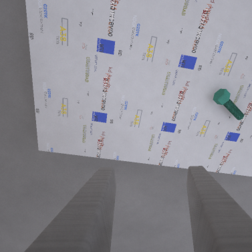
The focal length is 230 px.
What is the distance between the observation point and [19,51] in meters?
0.171

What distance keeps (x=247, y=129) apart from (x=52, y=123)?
0.143 meters

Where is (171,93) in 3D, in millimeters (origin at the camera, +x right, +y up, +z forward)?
(31, 22, 149)

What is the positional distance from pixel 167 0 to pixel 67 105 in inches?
3.60

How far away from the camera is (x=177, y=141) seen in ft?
0.566

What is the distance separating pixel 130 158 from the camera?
7.28 inches

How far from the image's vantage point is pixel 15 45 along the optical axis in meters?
0.168

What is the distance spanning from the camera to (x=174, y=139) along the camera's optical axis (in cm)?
17.2

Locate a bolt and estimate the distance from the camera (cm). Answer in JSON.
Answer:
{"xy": [224, 100], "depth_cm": 13.9}

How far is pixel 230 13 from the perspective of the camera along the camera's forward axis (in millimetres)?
119

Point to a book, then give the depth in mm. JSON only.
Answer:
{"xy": [190, 41], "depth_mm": 129}

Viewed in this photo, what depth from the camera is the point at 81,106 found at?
16.1 cm

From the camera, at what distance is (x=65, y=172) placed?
238 mm

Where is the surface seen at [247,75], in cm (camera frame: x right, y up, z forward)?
(7.9, 3.3, 13.8)
